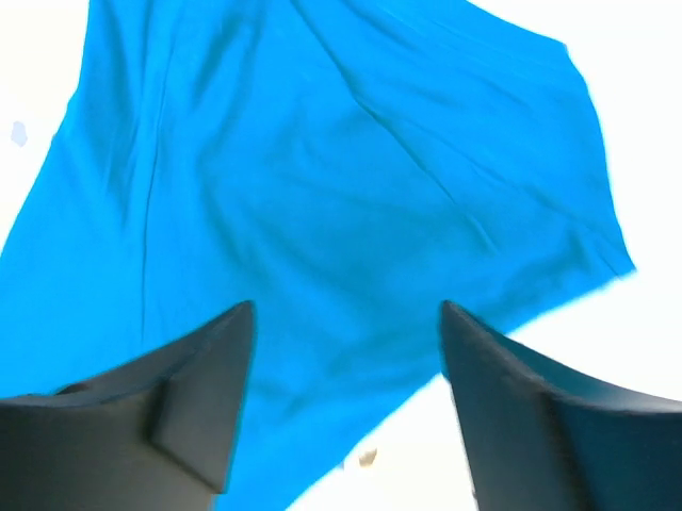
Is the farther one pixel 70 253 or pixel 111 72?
pixel 70 253

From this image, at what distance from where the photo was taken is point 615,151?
206 millimetres

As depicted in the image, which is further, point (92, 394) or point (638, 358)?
point (638, 358)

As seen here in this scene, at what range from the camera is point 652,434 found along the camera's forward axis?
47 millimetres

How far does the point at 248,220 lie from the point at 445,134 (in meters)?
0.108

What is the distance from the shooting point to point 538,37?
0.634 feet

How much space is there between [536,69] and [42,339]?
30.0cm

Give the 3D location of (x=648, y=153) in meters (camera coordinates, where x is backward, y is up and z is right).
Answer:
(-0.206, 0.054, 0.149)

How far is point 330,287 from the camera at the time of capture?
22.3 centimetres

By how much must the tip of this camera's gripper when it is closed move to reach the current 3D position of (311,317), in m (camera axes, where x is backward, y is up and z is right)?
(-0.079, -0.012, -0.019)

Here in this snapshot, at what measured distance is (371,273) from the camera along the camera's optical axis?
0.221m

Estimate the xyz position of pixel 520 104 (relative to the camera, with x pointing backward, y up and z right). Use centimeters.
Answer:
(-20.1, 7.6, 8.3)

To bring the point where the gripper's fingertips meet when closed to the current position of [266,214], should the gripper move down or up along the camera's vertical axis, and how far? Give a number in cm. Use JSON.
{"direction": "up", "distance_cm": 4.2}

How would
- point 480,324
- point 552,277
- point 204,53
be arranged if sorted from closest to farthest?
point 480,324 → point 204,53 → point 552,277

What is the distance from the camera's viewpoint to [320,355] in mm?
235

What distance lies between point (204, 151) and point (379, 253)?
102 mm

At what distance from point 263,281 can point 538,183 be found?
5.90 inches

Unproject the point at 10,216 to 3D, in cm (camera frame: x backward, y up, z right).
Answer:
(-22.0, 2.4, -18.1)

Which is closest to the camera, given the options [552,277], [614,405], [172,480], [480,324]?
[614,405]

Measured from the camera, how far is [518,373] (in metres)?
0.085

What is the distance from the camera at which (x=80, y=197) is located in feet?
0.707

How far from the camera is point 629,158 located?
0.207 meters

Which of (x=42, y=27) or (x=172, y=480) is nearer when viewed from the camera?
(x=172, y=480)

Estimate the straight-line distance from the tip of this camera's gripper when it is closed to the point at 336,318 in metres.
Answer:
0.080

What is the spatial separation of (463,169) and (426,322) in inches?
3.24

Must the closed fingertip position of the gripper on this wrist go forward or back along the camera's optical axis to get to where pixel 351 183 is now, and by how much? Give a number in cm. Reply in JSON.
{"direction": "forward", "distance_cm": 6.1}

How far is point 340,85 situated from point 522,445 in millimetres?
172
